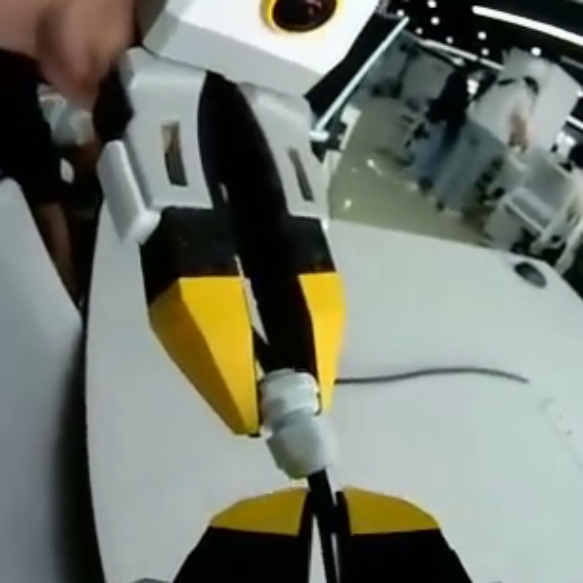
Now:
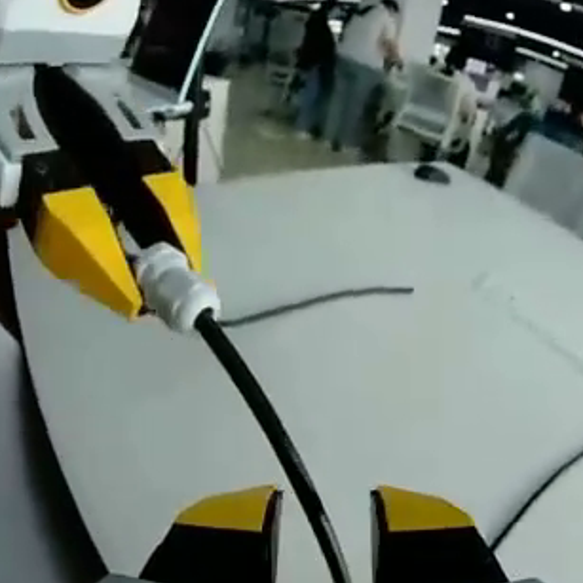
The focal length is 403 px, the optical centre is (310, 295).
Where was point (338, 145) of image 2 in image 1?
[443, 205]
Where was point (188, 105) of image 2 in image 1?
[324, 134]
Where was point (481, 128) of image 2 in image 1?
[581, 229]
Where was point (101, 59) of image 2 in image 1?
[287, 90]
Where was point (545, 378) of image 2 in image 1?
[576, 520]
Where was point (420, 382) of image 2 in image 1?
[465, 494]
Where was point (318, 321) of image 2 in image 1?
[389, 402]
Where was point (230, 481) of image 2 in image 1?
hidden
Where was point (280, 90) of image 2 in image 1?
[402, 132]
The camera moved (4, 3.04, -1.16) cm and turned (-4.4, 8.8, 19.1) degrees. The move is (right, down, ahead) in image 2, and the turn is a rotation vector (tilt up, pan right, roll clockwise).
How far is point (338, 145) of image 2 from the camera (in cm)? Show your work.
Same point in image 1: (443, 205)
Lens distortion: too large to triangulate
Estimated depth ≈ 359.5 cm
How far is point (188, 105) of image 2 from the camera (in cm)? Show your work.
Same point in image 1: (324, 134)
Lens distortion: too large to triangulate
Estimated depth ≈ 59.6 cm
